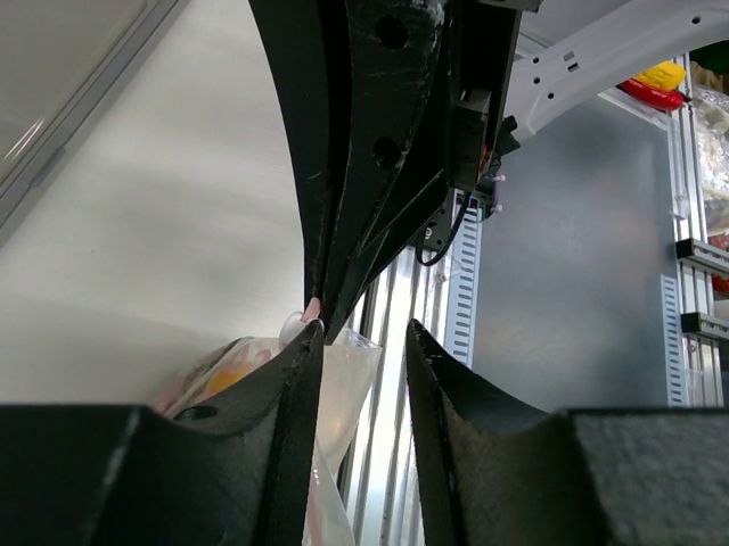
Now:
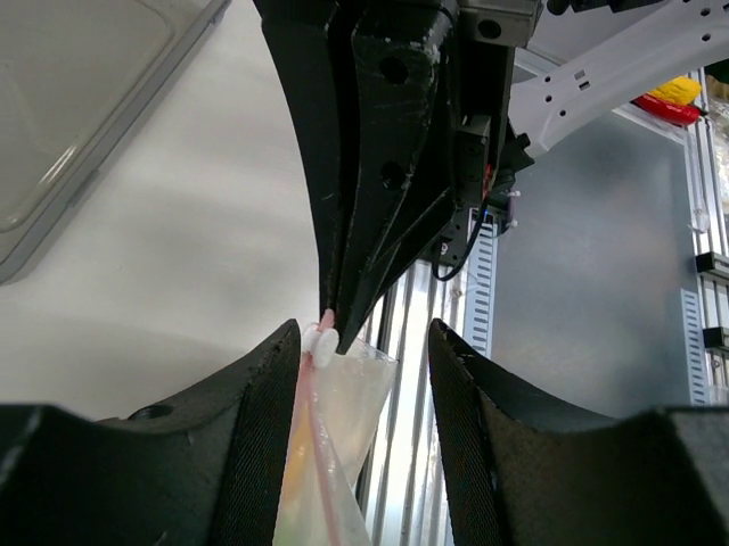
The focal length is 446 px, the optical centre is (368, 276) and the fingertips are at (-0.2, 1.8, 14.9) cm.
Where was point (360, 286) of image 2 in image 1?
[348, 272]
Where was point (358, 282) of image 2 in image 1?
[346, 269]
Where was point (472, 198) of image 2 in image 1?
[466, 181]
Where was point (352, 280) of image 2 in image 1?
[341, 266]
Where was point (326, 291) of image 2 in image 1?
[311, 278]
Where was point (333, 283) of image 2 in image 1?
[319, 270]
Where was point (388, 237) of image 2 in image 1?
[379, 220]
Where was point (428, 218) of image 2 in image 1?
[421, 201]
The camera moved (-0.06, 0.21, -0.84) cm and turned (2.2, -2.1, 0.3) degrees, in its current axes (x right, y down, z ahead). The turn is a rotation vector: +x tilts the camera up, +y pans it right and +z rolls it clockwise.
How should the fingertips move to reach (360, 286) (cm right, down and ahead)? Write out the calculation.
In image 1: (348, 272)
Lens distortion: small
Without the rotation = (348, 272) rotated by (-2.2, 2.1, -0.3) degrees = (364, 289)
Shift in x = 364 - 360 = 4 px, too small to triangulate
Depth ≈ 16.2 cm
Right of the camera = (x - centre x) * depth / focal length = (360 - 368) * 16.2 / 446 = -0.3 cm
Down from the camera = (y - centre y) * depth / focal length = (286 - 276) * 16.2 / 446 = 0.4 cm
Offset = (right, down, depth) - fingertips = (-0.3, 0.4, 16.2) - (-0.2, 1.8, 14.9) = (-0.1, -1.4, 1.3) cm
Is that point where the fingertips would close? no
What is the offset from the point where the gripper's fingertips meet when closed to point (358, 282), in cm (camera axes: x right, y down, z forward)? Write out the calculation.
In image 1: (346, 269)
Lens distortion: small
Without the rotation = (346, 269) rotated by (-2.2, 2.1, -0.3) degrees = (362, 286)
Shift in x = 362 - 358 = 4 px, too small to triangulate
Depth ≈ 16.1 cm
Right of the camera = (x - centre x) * depth / focal length = (358 - 368) * 16.1 / 446 = -0.4 cm
Down from the camera = (y - centre y) * depth / focal length = (282 - 276) * 16.1 / 446 = 0.2 cm
Offset = (right, down, depth) - fingertips = (-0.4, 0.2, 16.1) - (-0.2, 1.8, 14.9) = (-0.2, -1.6, 1.2) cm
Is that point where the fingertips would close? no
